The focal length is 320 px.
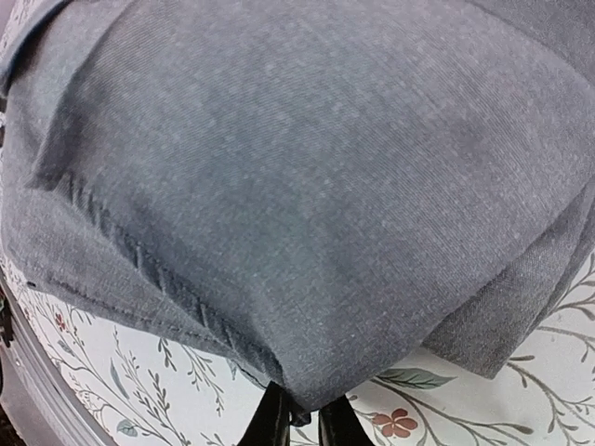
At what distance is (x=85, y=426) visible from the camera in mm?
197

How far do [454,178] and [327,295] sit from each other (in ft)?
0.161

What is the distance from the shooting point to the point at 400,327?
0.281ft

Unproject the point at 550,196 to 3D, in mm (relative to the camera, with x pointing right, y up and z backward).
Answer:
(69, 7, -67)

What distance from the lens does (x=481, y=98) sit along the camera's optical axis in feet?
0.228

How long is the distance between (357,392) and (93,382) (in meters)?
0.192

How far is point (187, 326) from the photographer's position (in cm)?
12.0

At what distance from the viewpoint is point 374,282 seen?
0.087m

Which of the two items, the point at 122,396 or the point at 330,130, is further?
the point at 122,396

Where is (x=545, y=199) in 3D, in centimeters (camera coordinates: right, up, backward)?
(6.7, 0.6, -6.8)

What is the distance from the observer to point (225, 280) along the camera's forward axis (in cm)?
10.7

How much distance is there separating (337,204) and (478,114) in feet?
0.152

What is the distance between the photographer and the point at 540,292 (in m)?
0.074

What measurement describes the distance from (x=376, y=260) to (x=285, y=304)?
0.033 metres

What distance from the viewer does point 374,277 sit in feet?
0.283

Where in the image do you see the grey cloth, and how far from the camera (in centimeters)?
[307, 204], 9.2 centimeters

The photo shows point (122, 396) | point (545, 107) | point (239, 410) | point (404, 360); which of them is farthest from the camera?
point (122, 396)

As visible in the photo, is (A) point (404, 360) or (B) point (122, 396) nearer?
(A) point (404, 360)
